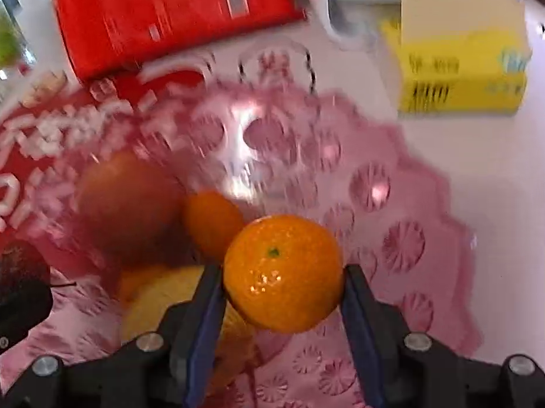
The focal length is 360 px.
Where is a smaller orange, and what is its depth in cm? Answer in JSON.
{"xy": [282, 273], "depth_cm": 9.8}
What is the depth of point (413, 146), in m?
0.29
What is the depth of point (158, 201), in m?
0.20
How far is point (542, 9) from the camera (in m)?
2.01
